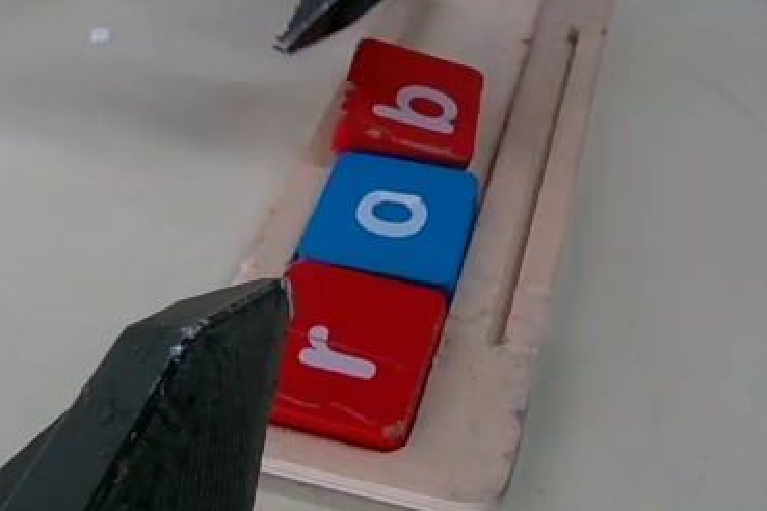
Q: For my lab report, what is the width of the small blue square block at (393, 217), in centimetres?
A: Maybe 3.1 cm.
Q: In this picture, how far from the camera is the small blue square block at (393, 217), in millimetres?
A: The small blue square block at (393, 217) sits about 165 mm away.
